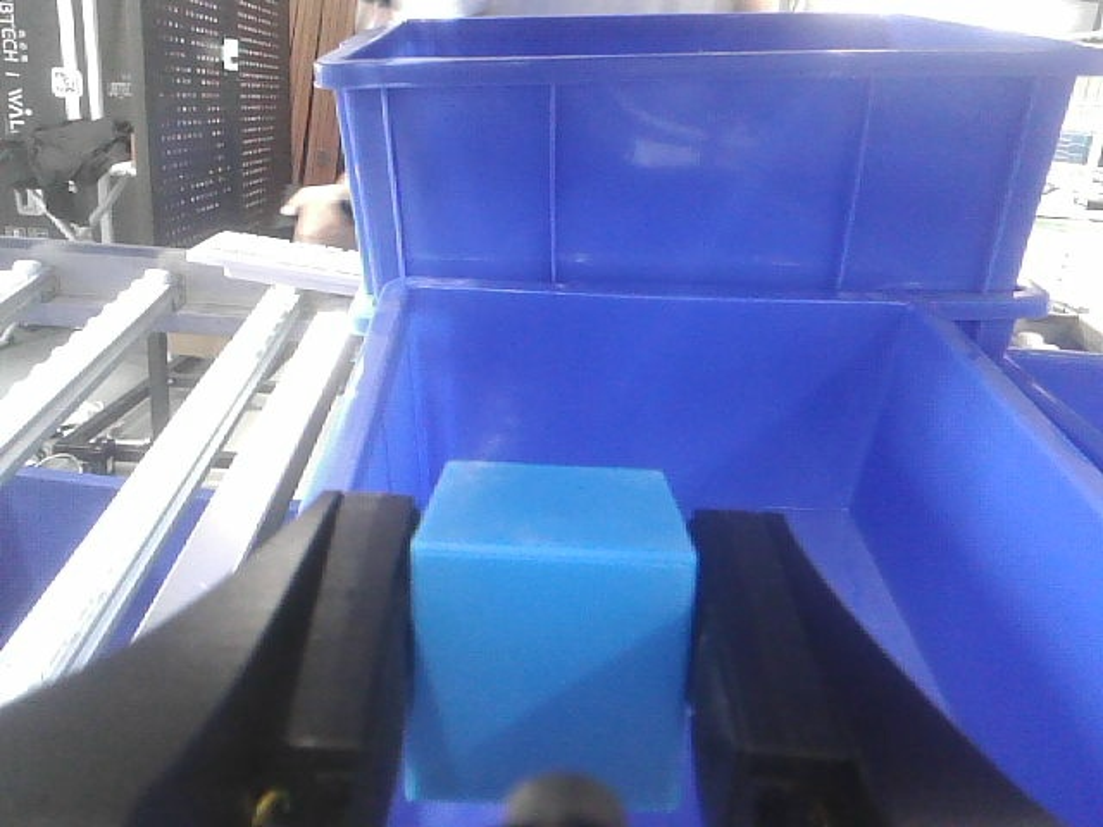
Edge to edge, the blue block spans 34 mm.
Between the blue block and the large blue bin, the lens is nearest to the blue block.
